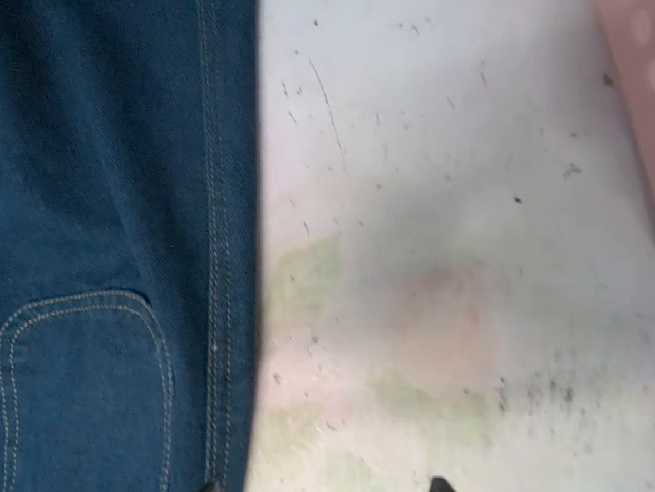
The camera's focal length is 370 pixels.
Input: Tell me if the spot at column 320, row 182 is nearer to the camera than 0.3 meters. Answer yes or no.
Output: yes
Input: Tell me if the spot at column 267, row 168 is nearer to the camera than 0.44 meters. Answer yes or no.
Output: yes
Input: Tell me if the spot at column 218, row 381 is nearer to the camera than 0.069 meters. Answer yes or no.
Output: no
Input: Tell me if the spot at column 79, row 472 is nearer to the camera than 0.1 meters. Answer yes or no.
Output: no
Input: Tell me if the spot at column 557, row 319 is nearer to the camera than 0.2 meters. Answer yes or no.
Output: yes
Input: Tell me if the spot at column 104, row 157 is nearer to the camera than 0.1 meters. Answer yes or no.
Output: no
